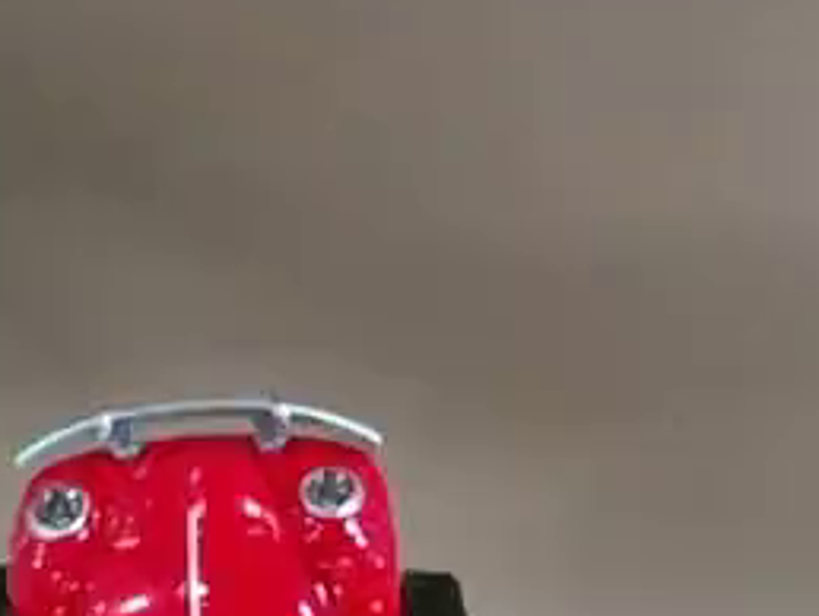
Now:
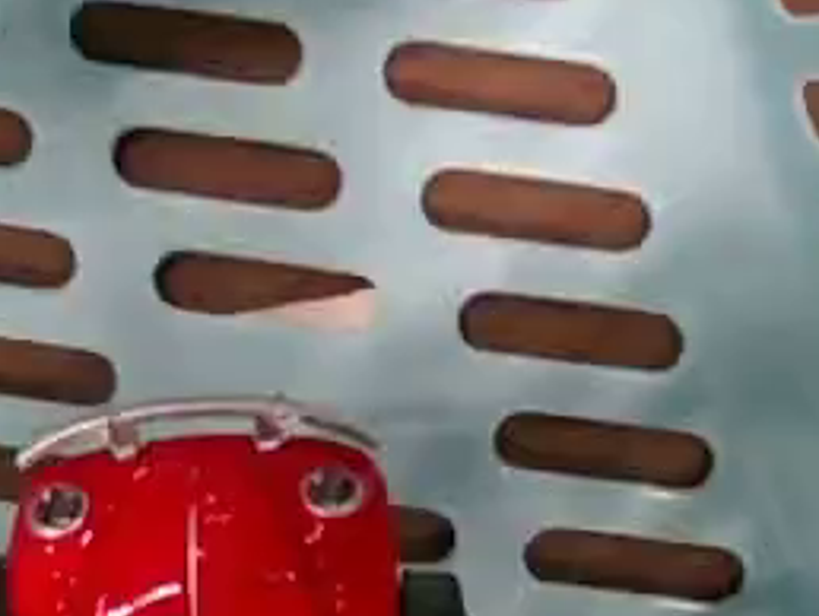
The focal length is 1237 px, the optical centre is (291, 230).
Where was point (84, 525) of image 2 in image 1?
moved
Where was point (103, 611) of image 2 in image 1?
moved
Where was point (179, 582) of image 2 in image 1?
moved
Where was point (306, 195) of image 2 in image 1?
out of view
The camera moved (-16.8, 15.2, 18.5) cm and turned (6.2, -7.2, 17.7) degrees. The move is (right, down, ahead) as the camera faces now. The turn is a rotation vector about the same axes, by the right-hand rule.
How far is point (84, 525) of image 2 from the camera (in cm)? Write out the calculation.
Same point in image 1: it moved, so can't triangulate
Depth ≈ 13.8 cm
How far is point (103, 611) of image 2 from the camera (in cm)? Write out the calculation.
Same point in image 1: it moved, so can't triangulate
Depth ≈ 13.1 cm
